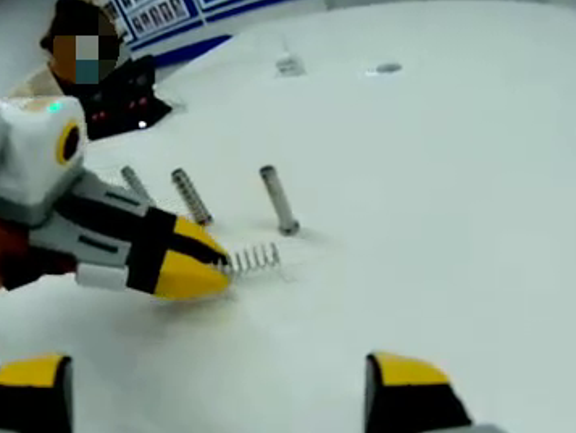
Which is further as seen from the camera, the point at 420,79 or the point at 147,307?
the point at 420,79

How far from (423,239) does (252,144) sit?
9.57 inches

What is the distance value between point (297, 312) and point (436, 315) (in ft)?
0.281

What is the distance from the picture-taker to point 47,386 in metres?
0.067

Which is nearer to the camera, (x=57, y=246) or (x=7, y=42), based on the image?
(x=57, y=246)

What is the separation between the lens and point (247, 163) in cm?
36.2

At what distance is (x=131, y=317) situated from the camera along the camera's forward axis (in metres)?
0.236

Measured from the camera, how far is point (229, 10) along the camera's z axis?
2.412 metres

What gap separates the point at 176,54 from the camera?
309.4 cm

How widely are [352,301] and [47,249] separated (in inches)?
7.29

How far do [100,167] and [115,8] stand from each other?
143.39 inches

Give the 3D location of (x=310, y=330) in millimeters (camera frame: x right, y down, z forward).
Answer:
(15, 68, 195)

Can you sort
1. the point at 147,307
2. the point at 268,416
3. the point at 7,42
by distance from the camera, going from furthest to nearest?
1. the point at 7,42
2. the point at 147,307
3. the point at 268,416

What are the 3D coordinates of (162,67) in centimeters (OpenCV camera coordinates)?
(-135.9, -168.4, 334.3)

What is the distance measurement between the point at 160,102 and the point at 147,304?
0.472m

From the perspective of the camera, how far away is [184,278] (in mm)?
198

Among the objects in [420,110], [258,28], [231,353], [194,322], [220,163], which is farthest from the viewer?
[258,28]

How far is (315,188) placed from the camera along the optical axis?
0.298m

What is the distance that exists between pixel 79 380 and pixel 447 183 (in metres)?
0.321

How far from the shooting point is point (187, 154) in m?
0.431

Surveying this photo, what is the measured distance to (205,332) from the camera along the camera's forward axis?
21.2 cm

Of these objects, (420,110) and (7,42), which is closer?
(420,110)

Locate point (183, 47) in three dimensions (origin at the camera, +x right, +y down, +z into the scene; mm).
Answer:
(-997, -1702, 2984)
